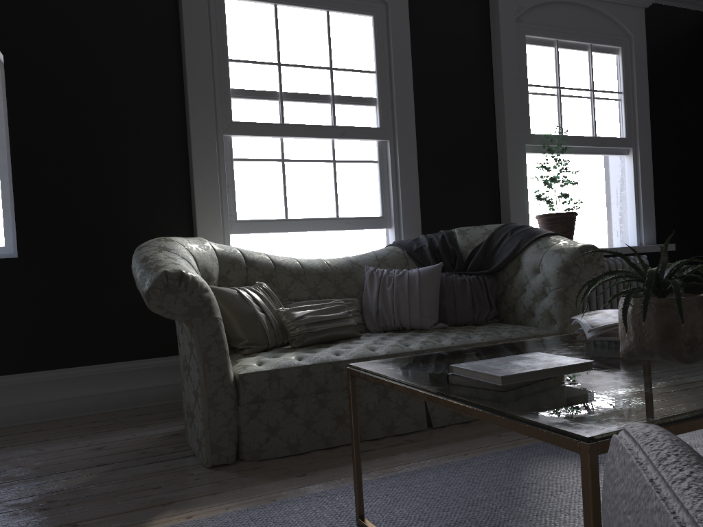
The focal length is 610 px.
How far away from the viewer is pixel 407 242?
14.8 feet

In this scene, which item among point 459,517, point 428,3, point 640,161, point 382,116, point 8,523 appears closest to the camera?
point 459,517

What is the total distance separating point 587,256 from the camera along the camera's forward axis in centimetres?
375

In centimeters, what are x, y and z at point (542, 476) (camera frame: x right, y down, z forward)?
(77, 81, 246)

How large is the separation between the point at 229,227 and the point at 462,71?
2556 mm

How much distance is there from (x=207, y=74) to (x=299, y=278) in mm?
1638

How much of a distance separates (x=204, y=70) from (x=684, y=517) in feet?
14.8

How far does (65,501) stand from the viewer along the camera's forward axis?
2519 mm

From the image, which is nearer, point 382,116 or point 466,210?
point 382,116

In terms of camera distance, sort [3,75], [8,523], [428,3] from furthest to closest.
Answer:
[428,3] > [3,75] > [8,523]

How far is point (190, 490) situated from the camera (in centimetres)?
255

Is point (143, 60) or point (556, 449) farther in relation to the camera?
point (143, 60)

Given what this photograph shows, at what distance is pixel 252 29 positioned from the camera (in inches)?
178

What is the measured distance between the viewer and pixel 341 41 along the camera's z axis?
4.83 meters

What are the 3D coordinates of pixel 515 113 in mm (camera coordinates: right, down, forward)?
(1481, -1461, 5482)

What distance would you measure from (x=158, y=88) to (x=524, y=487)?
3.56 m

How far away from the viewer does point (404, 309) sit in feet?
12.9

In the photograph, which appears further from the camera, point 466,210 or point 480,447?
point 466,210

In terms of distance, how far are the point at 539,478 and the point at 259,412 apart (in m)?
1.30

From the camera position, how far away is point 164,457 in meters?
3.05

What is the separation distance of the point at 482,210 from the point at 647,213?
1.93 metres

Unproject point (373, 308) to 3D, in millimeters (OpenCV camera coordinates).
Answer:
(146, 215, 3988)

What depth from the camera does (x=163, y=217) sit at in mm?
4341
